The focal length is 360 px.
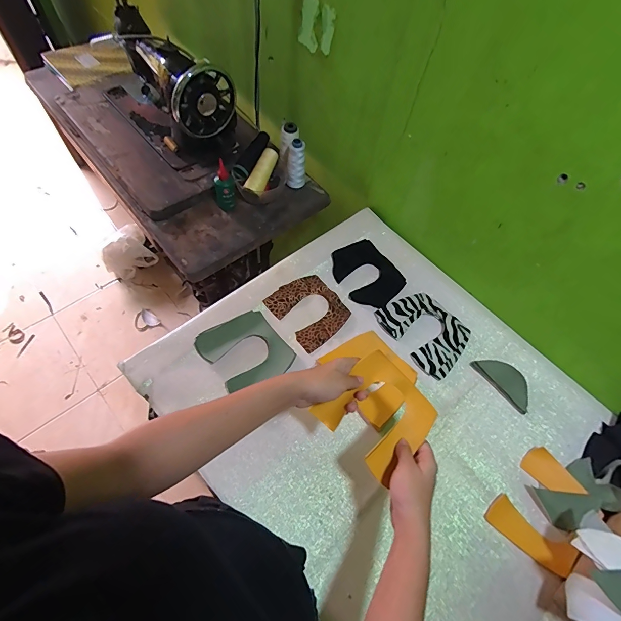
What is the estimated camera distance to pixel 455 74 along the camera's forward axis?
0.538m

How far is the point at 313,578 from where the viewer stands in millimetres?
492

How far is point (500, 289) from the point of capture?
2.300ft

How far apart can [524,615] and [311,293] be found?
1.909 feet

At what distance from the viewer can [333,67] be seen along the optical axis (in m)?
0.713

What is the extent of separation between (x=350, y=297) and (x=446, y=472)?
1.144ft

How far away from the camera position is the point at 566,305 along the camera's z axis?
0.611 m

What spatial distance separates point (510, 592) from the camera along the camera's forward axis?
0.500 meters

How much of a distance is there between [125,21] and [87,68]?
324 millimetres

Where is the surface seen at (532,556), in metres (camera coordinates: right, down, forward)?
(0.323, 0.357, 0.520)

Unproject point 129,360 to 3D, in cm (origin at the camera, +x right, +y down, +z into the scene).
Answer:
(-31.5, 8.8, 62.3)

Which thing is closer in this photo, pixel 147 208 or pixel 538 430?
pixel 538 430

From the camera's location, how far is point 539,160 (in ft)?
1.694

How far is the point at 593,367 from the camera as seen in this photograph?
635 mm

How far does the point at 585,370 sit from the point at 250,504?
0.626m

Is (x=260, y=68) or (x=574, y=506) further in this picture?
(x=260, y=68)

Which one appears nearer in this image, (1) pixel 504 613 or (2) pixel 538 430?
(1) pixel 504 613

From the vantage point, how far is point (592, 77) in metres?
0.428

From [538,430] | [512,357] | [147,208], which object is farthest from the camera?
[147,208]

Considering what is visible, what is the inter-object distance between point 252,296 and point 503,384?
19.36 inches

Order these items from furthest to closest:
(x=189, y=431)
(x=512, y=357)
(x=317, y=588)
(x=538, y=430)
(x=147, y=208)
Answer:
(x=147, y=208)
(x=512, y=357)
(x=538, y=430)
(x=317, y=588)
(x=189, y=431)

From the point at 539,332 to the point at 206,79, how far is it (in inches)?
31.86

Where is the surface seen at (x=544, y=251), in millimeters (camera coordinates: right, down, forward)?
(377, -95, 575)
